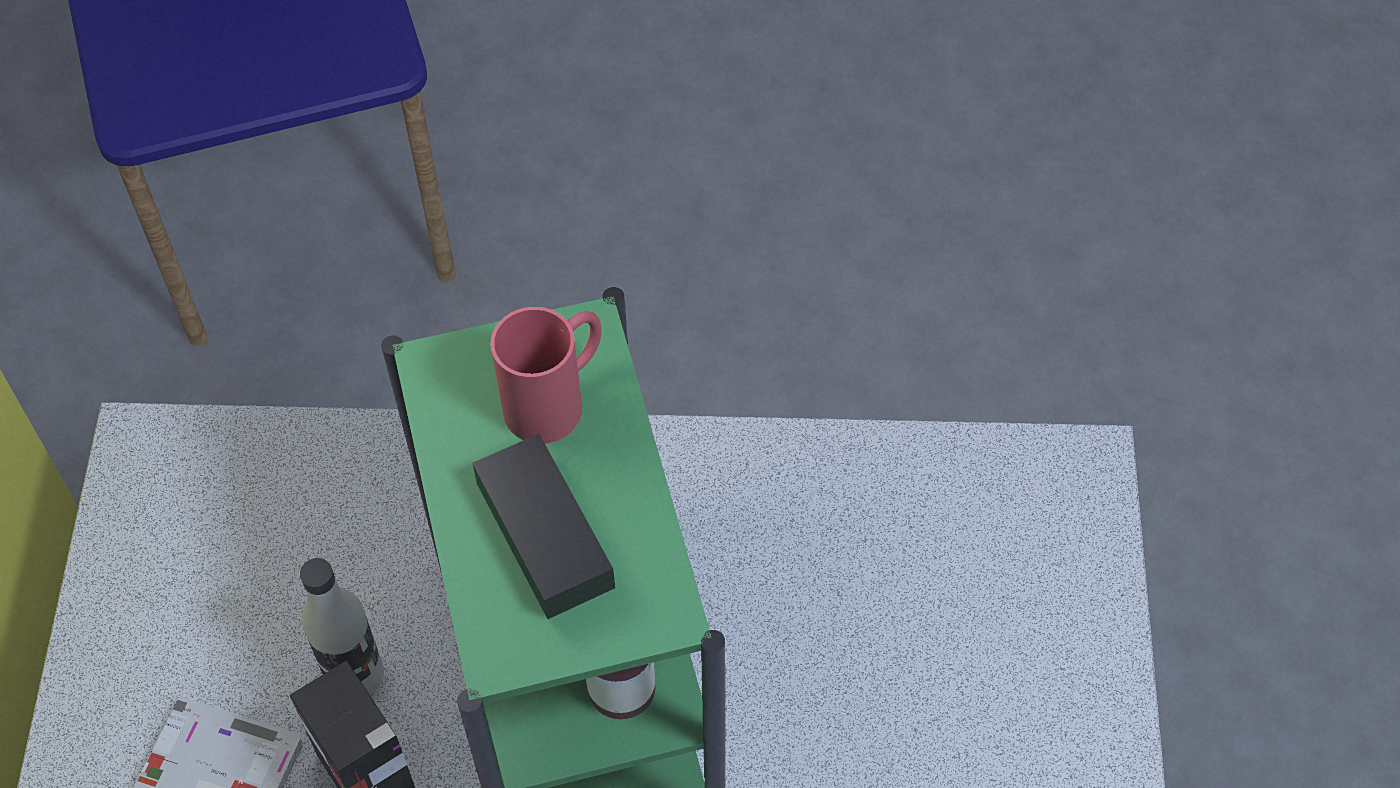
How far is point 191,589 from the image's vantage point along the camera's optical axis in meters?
2.143

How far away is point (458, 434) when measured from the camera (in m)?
1.736

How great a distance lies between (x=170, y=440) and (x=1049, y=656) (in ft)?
3.195

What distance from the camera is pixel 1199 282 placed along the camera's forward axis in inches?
121.01

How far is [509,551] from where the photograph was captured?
5.501 feet

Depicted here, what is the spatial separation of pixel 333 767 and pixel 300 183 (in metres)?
1.483

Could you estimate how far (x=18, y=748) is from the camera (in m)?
2.316

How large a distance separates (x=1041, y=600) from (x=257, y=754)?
32.02 inches

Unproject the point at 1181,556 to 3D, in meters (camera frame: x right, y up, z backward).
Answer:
(0.668, -0.225, -2.833)

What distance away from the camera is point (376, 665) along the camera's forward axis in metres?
2.053

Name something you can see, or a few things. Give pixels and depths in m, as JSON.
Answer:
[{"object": "box", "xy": [350, 732], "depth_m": 1.894}, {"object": "block", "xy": [544, 526], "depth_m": 1.648}]

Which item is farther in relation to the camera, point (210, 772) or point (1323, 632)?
point (1323, 632)

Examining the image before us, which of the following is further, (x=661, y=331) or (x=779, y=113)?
(x=779, y=113)

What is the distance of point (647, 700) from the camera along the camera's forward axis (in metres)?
1.816

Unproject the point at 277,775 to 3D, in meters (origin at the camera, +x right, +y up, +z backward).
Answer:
(-0.417, -0.377, -2.018)

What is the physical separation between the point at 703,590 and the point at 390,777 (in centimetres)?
38.6

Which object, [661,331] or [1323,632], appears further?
[661,331]

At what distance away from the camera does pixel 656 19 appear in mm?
3359
